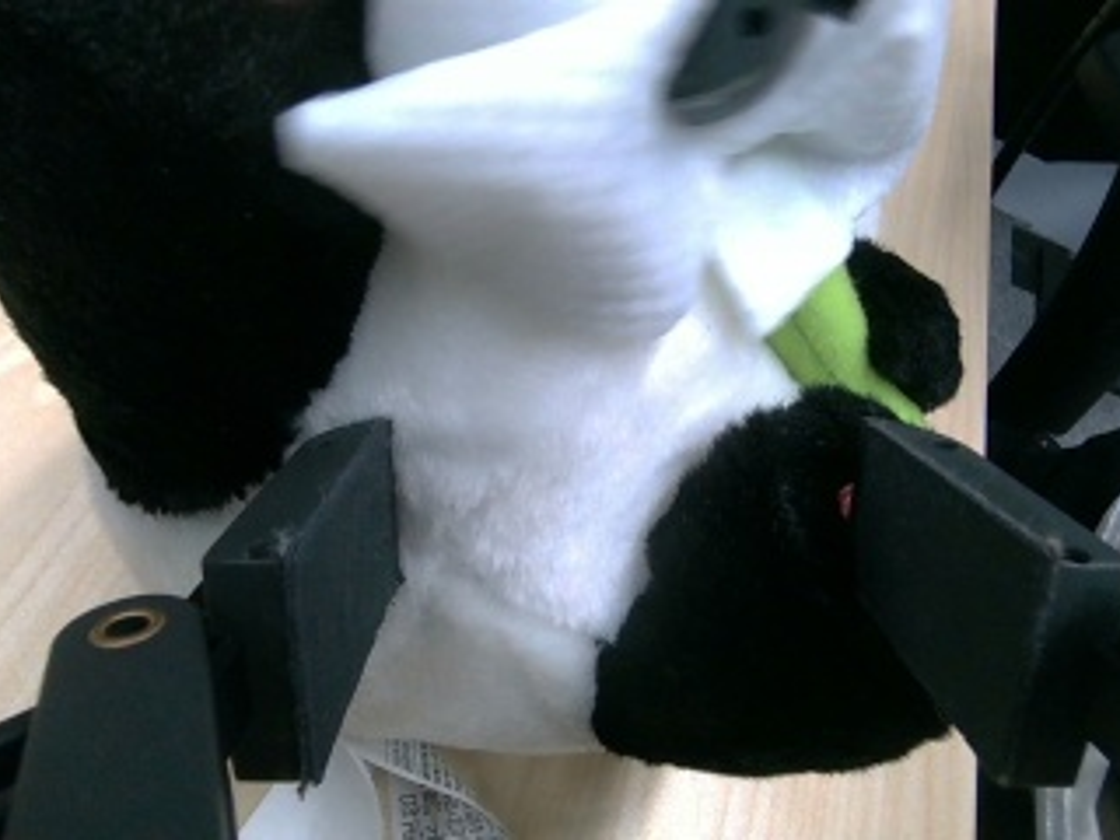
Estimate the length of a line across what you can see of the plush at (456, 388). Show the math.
True size: about 14.1 cm
Opposite edges: (57, 388), (953, 388)
Apparent size = 953 - 57 = 896 px
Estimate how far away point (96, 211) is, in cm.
7.9
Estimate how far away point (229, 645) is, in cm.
6.5
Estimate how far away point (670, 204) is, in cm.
9.1
